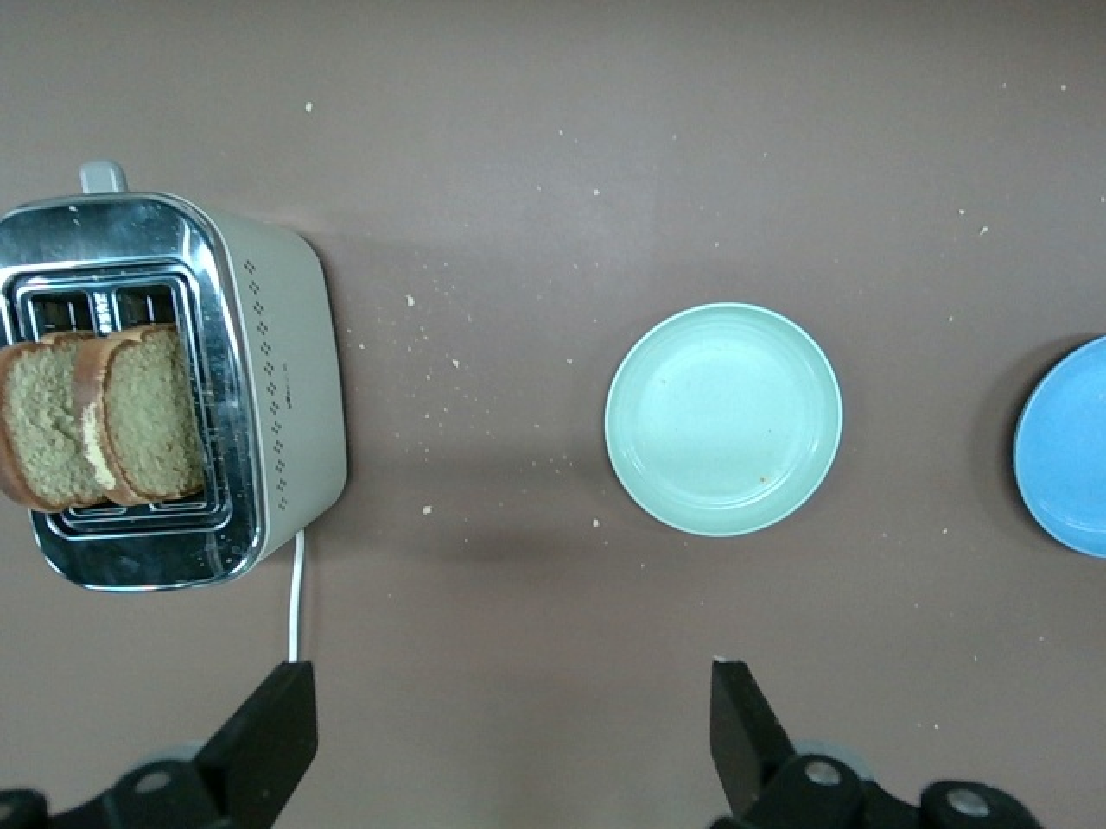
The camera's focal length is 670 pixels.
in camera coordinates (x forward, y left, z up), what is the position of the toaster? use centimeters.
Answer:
[39.4, 26.8, 9.6]
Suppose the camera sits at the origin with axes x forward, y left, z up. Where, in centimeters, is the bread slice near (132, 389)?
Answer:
[38.1, 24.5, 1.9]
